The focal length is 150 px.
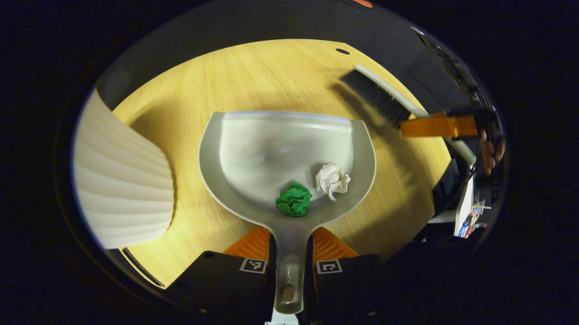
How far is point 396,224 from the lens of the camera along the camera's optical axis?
16.5 centimetres

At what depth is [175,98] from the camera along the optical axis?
0.575 ft

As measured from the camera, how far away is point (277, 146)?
163 mm

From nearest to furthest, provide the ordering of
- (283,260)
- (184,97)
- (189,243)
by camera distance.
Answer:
1. (283,260)
2. (189,243)
3. (184,97)

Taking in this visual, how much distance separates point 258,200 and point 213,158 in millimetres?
71

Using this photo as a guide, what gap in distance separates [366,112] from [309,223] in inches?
8.55

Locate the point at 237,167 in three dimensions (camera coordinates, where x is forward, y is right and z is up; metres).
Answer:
(0.154, -0.057, -0.004)

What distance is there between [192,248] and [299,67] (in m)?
0.379

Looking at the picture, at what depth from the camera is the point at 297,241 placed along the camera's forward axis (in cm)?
10.1

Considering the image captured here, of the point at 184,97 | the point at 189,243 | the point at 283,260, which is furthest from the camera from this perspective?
the point at 184,97

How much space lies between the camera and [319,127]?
0.554ft

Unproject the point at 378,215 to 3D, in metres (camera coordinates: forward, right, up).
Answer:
(0.166, 0.128, -0.082)

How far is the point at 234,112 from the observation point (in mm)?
159

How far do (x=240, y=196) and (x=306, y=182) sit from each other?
74 mm

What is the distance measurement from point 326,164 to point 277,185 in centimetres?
6.2

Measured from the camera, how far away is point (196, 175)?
15.7cm

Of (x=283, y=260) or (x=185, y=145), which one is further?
(x=185, y=145)

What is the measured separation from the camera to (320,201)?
0.493 feet

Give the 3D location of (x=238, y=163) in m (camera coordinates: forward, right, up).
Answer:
(0.155, -0.056, 0.002)

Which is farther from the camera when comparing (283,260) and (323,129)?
(323,129)

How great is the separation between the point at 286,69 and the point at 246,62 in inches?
3.33

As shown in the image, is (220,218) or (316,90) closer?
(220,218)

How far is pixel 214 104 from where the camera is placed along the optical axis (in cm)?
18.2
